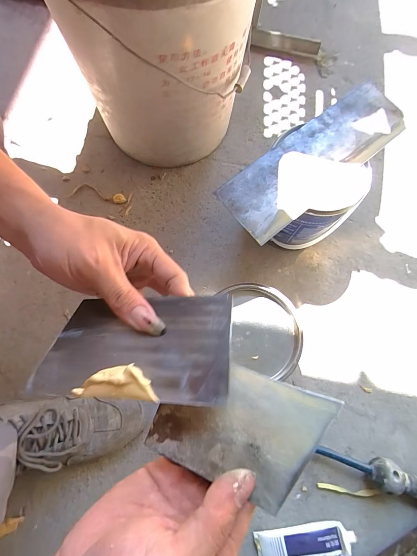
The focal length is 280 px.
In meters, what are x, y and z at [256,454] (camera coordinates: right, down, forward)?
(0.031, 0.111, 0.180)

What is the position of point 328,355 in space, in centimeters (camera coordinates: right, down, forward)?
(21.1, 13.6, 50.2)

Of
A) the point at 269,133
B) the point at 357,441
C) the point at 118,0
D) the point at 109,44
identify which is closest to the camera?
the point at 118,0

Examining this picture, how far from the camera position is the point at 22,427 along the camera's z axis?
14.42 inches

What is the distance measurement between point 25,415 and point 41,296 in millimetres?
204

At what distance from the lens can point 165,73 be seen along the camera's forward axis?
1.170ft

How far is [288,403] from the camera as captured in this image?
187 mm

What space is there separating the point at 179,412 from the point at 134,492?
0.193ft

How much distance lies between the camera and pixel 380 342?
511mm

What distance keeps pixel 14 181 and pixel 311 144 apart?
38.2 centimetres

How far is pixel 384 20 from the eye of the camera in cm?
74.8

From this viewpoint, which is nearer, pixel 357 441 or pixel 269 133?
pixel 357 441

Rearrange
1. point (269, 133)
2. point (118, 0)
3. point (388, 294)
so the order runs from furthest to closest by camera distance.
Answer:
point (269, 133), point (388, 294), point (118, 0)

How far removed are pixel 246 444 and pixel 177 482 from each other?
62 mm

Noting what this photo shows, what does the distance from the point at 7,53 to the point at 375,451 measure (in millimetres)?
1077

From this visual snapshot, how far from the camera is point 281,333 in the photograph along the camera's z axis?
420 mm

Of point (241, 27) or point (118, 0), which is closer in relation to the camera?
point (118, 0)

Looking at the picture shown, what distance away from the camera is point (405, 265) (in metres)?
0.545

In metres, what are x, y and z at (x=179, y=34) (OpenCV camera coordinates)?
(-0.033, -0.272, 0.318)

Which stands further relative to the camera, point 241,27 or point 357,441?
point 357,441

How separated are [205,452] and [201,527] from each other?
0.139 feet

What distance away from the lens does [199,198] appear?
0.564 metres

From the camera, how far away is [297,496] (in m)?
0.441
